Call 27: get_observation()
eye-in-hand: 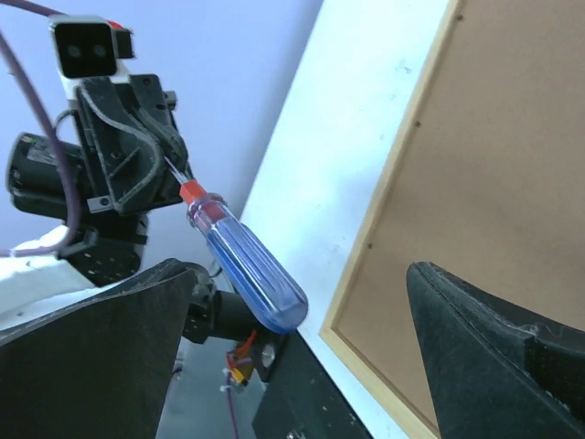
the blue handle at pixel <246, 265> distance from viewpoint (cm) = 15.7
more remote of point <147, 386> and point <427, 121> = point <427, 121>
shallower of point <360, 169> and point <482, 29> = point <482, 29>
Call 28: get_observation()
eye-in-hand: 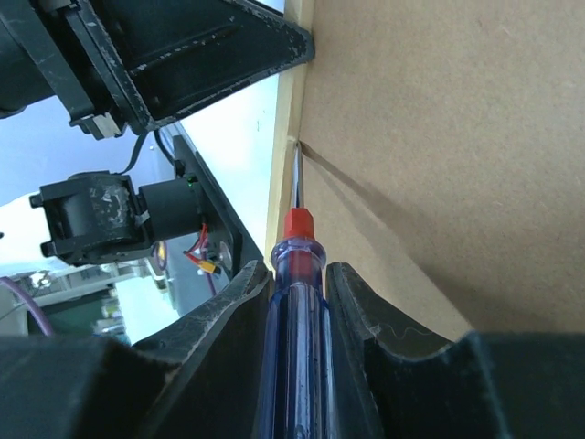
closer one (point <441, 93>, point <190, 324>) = point <190, 324>
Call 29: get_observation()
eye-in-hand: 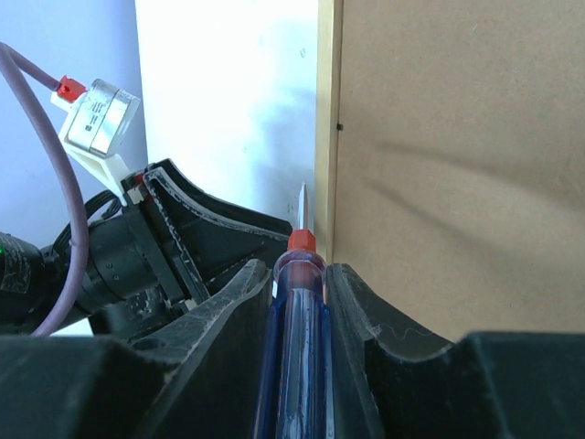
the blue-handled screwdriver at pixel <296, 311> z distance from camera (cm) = 11.8
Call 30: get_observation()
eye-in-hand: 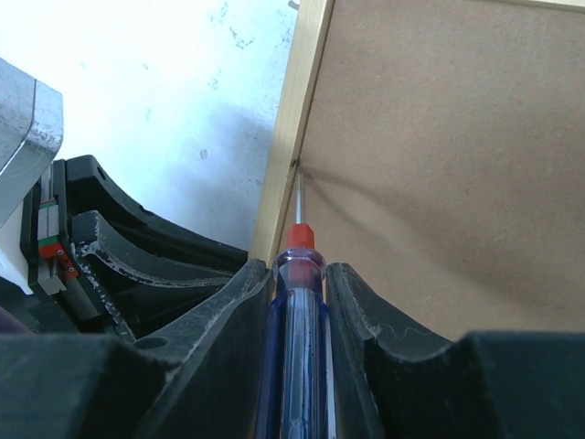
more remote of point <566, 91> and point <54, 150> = point <566, 91>
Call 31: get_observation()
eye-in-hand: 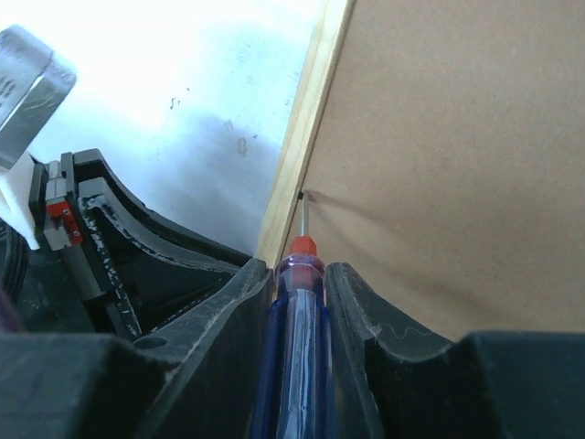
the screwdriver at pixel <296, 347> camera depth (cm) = 11.2
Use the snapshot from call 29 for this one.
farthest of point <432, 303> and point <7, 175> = point <7, 175>
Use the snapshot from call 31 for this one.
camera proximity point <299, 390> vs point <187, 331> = point <187, 331>
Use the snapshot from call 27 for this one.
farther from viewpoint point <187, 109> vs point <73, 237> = point <187, 109>
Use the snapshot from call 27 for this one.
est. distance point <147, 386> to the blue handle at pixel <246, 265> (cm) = 5.8
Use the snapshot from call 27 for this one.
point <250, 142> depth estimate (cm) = 79.1
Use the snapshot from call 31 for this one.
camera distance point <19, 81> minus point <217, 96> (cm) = -13.1
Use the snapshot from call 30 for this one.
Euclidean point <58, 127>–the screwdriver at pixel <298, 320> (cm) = 9.7
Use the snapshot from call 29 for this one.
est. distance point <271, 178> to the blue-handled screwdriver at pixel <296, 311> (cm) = 25.9
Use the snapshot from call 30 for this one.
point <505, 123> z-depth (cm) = 17.1
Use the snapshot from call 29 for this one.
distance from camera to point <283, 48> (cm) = 31.1
